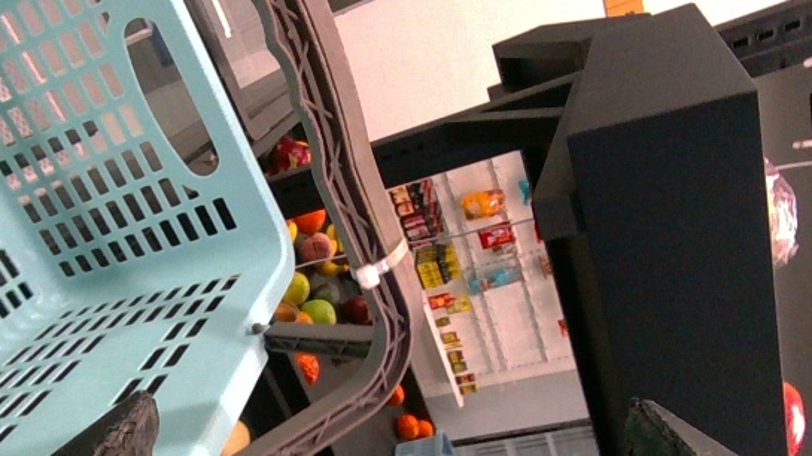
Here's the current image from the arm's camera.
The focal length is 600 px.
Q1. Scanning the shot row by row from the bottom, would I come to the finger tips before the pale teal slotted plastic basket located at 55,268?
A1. Yes.

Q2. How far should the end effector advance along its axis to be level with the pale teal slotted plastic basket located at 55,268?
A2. Roughly 31 centimetres ahead of the tips.

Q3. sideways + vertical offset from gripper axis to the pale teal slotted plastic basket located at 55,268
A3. Go 22 centimetres to the left and 14 centimetres down.

